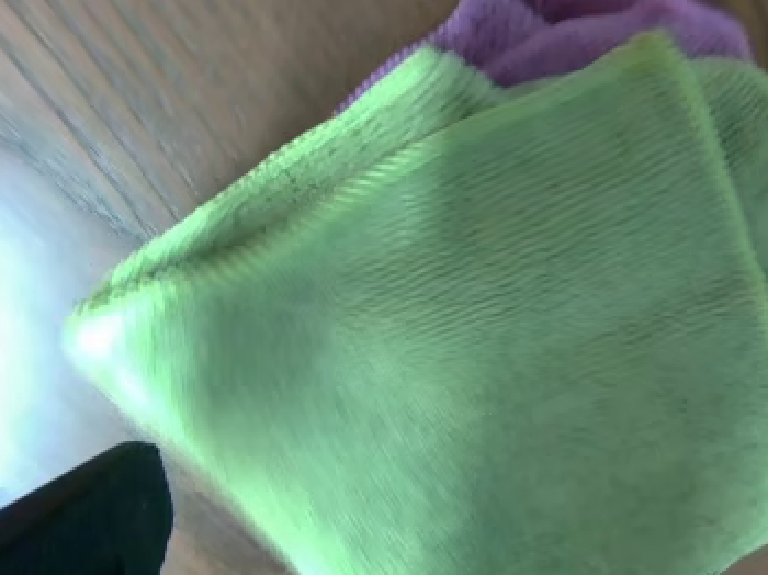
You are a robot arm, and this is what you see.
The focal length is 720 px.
How far away does the cloth @ column 459, row 339 sit from the point where this was shot? In centimeters, please. Just the number.
15.8

Compute the lateral displacement of the cloth @ column 459, row 339 from the center of the fingertips. In centimeters, please. Just the number. Count right as positive.
-0.4

